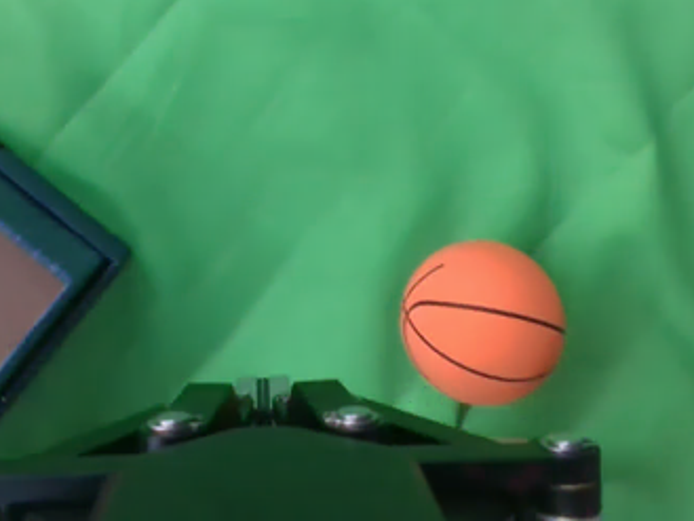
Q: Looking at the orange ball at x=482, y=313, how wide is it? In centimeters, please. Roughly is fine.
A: 6cm
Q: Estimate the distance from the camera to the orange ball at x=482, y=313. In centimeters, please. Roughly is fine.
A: 34cm
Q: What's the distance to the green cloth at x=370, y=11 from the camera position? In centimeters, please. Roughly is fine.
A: 39cm
